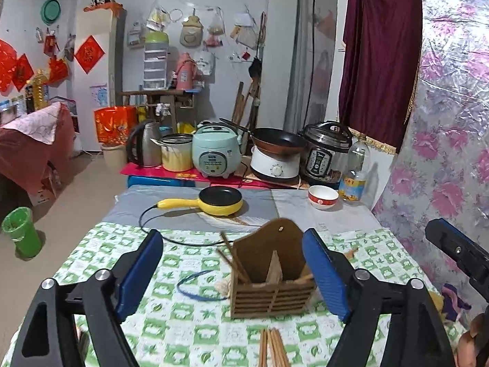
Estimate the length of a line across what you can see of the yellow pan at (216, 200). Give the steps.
Physical size ≈ 27.0 cm
Edge pixels: (160, 201), (242, 201)
Size in pixels = 242 - 160 = 82 px
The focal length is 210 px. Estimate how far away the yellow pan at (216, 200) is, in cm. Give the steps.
Depth = focal length * physical size / size in pixels = 210 * 27.0 / 82 = 69.1 cm
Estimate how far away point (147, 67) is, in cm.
174.5
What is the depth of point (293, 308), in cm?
33.0
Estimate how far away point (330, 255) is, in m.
0.091
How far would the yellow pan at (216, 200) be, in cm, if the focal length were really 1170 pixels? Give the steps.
Depth = focal length * physical size / size in pixels = 1170 * 27.0 / 82 = 385.2 cm
